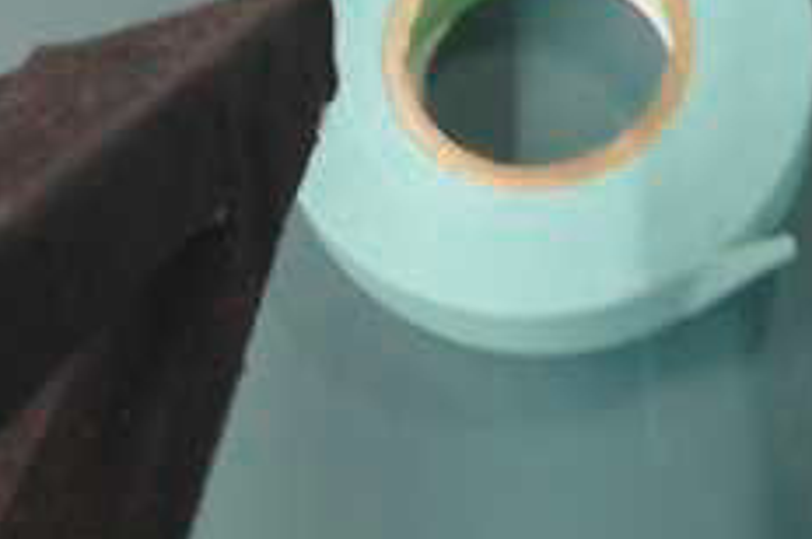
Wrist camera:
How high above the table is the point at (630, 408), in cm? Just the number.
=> 0.0
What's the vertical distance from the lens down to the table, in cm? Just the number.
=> 20.5
